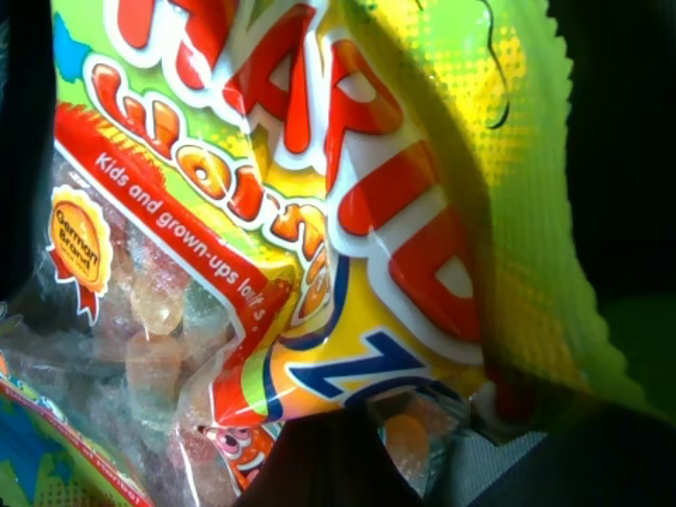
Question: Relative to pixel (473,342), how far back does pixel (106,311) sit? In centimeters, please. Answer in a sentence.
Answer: Along the optical axis, pixel (106,311) lies beyond pixel (473,342) by 2.9 cm.

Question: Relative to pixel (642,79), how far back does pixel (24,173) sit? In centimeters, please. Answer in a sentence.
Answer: Along the optical axis, pixel (24,173) lies beyond pixel (642,79) by 2.5 cm.

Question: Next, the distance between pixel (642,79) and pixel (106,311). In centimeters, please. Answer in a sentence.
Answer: From pixel (642,79) to pixel (106,311) it is 11.1 cm.

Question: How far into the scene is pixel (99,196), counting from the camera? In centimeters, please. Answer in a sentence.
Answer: The camera is separated from pixel (99,196) by 8.9 cm.

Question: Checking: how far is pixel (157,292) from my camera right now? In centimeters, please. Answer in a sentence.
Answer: Seen from the camera, pixel (157,292) lies at a depth of 9.2 cm.

